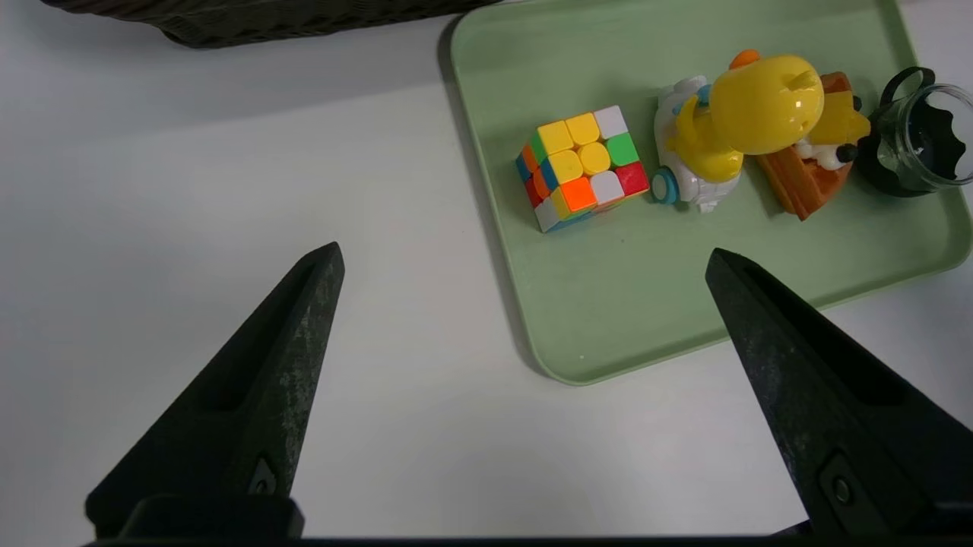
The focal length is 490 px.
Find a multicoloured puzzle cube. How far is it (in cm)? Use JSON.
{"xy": [579, 165], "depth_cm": 28.8}
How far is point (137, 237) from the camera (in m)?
0.29
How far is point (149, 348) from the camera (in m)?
0.29
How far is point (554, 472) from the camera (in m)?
0.32
